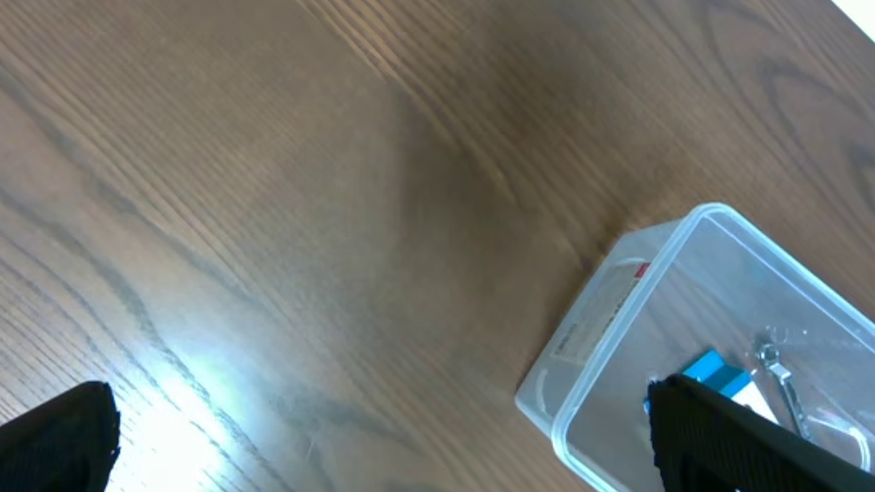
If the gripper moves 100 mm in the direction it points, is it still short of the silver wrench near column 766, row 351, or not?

yes

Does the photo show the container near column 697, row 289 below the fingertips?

no

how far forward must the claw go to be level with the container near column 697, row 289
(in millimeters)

278 mm

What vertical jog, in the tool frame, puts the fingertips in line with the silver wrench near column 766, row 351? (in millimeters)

210 mm down

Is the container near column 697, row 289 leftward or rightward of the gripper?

right

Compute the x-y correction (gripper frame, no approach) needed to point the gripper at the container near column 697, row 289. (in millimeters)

238 mm right, 162 mm down

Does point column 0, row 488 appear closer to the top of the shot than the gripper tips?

no

